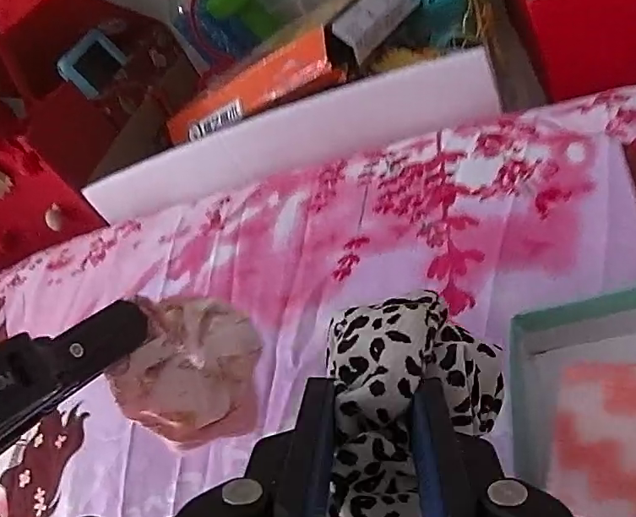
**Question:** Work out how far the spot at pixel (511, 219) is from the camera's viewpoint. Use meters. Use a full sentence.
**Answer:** In camera coordinates, the spot at pixel (511, 219) has a depth of 0.269 m.

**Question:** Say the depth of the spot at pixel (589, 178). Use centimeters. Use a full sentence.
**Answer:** The spot at pixel (589, 178) has a depth from the camera of 26.1 cm.

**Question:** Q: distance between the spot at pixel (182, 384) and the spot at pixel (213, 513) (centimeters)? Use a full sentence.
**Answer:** A string stretched from the spot at pixel (182, 384) to the spot at pixel (213, 513) would measure 11.5 cm.

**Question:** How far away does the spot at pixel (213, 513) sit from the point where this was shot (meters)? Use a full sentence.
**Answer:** The spot at pixel (213, 513) appears at a camera distance of 0.076 m.

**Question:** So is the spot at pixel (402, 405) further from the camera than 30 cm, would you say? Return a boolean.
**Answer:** false

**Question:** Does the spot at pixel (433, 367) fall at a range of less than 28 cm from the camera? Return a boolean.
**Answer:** true

